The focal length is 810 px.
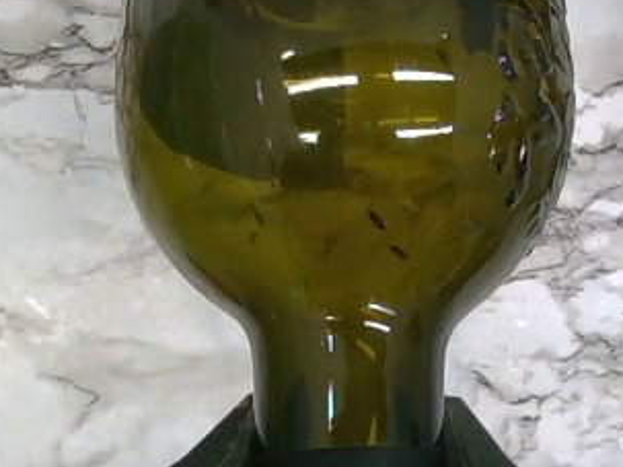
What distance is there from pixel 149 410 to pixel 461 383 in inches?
3.90

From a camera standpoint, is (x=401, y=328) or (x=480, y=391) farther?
(x=480, y=391)

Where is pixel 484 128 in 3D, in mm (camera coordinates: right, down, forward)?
(23, -14, 106)

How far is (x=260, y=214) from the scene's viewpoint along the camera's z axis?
10.7 centimetres

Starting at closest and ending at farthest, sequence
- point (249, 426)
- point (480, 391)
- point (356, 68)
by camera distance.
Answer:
point (356, 68) → point (249, 426) → point (480, 391)

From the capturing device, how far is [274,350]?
0.372 feet

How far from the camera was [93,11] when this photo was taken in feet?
0.852

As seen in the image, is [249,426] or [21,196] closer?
[249,426]

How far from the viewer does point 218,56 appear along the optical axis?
0.352 feet

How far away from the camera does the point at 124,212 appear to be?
251 mm

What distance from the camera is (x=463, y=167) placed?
0.347ft

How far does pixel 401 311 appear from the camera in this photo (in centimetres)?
11.0

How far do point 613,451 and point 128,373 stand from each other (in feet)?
0.534

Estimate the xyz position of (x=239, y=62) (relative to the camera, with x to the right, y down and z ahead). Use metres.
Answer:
(-0.009, -0.021, 0.106)

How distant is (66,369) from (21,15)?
10.6 centimetres

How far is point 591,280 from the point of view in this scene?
0.893ft

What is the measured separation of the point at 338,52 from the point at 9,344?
6.78 inches

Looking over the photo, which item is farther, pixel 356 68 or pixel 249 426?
pixel 249 426

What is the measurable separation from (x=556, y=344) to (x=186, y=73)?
0.195 meters

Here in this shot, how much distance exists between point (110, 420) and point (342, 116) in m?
0.166

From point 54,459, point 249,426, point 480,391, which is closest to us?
point 249,426

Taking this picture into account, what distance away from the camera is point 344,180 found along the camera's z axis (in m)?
0.104

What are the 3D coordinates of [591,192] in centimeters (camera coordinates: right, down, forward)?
(9.8, -1.5, 27.7)
